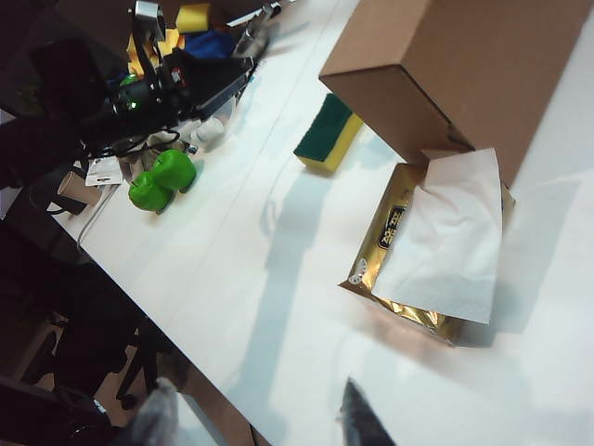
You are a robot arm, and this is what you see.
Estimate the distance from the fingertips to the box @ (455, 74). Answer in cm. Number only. 27.5
